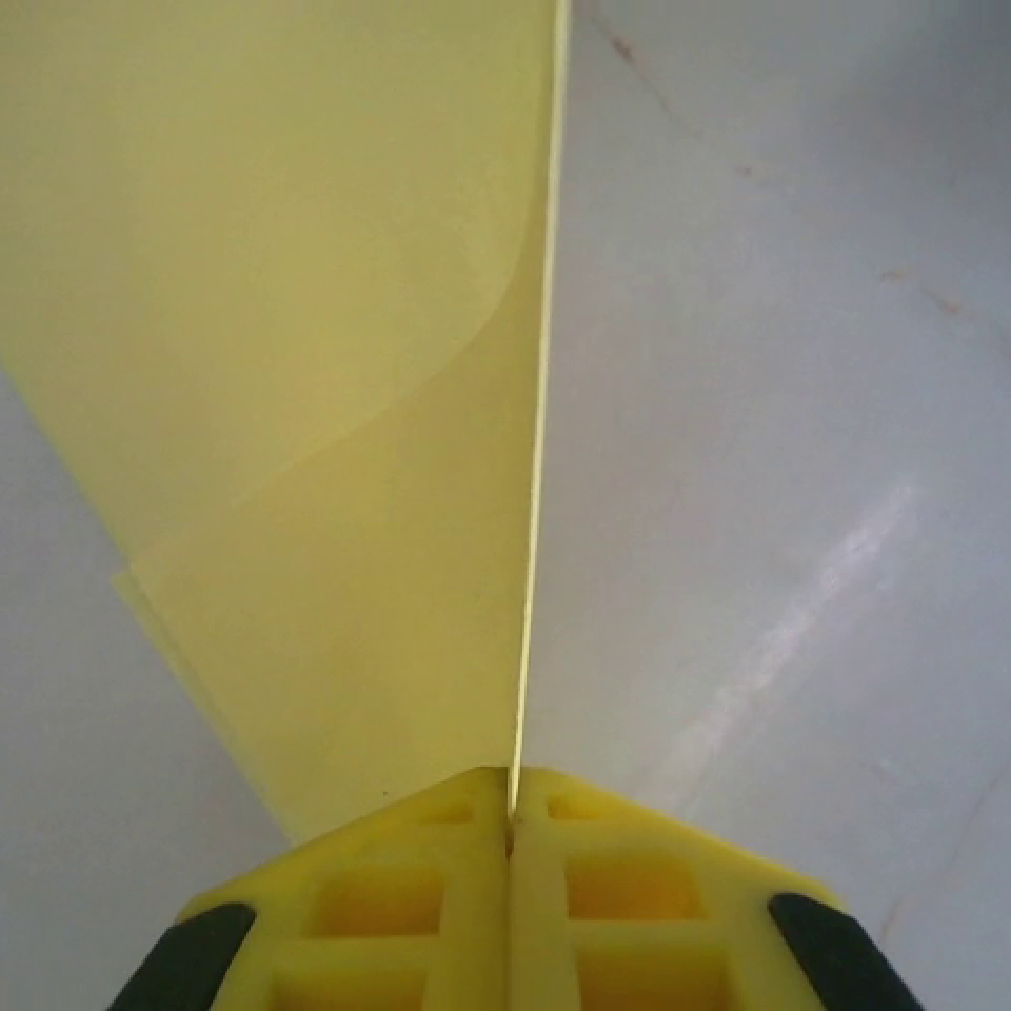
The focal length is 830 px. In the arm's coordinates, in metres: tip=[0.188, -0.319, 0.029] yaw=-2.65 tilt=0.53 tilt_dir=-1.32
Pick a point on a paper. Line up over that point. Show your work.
Paper: at (236, 230)
Going straight down, the gripper lands at: (496, 779)
Gap right in the image ≈ -0.032 m
Gap up in the image ≈ 0.072 m
Image right, in the arm's axes = (cos(yaw), sin(yaw)) = (cos(-2.65), sin(-2.65)) = (-0.882, -0.472)
Image up, in the arm's axes = (-sin(yaw), cos(yaw)) = (0.472, -0.882)
Move = gap right × image right + gap up × image up = -0.032 × (-0.882, -0.472) + 0.072 × (0.472, -0.882) = (0.062, -0.048) m
Goal = tip + move = (0.188, -0.319) + (0.062, -0.048) = (0.250, -0.367) m
Length of the move = √(0.062² + (-0.048)²) = 0.078 m
Already lined up (within 0.02 m)? 0.078 ≥ 0.02, so no
